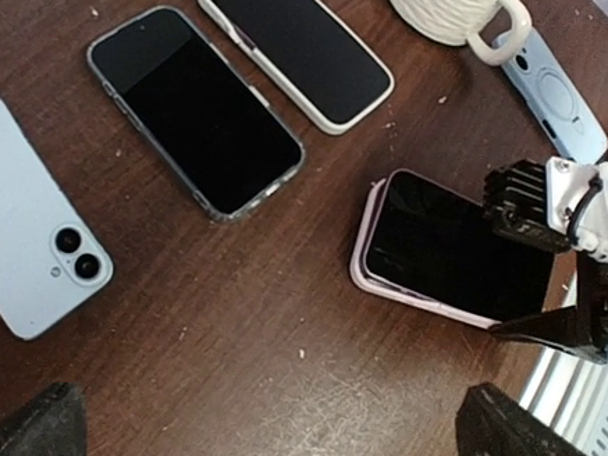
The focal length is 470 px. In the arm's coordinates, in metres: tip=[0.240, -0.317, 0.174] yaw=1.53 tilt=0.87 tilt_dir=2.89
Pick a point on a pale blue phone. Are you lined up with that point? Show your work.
Pale blue phone: pixel (13, 214)
Going straight down, the gripper lands at: (202, 387)
Gap right in the image ~ -0.116 m
Gap up in the image ~ 0.085 m
Image right, in the arm's axes = (cos(yaw), sin(yaw)) = (cos(1.53), sin(1.53)) = (0.041, 0.999)
Image up, in the arm's axes = (-sin(yaw), cos(yaw)) = (-0.999, 0.041)
Move = gap right * image right + gap up * image up = -0.116 * (0.041, 0.999) + 0.085 * (-0.999, 0.041) = (-0.090, -0.112) m
New position = tip + move = (0.240, -0.317) + (-0.090, -0.112) = (0.150, -0.429) m
Distance to move = sqrt((-0.090)**2 + (-0.112)**2) = 0.144 m
Lined up (within 0.02 m)? 0.144 >= 0.02, so no
